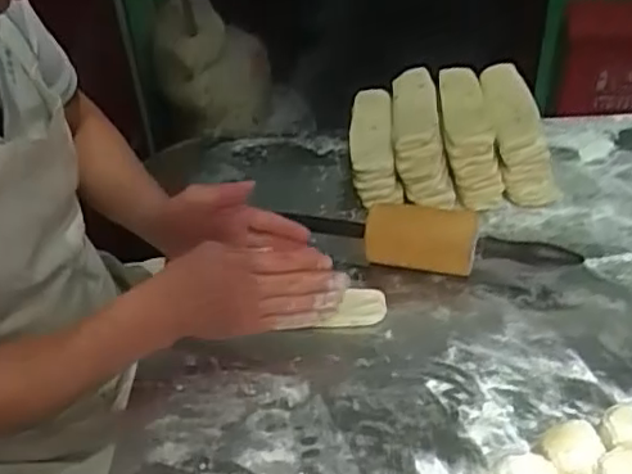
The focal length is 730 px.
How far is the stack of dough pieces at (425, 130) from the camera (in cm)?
93.2
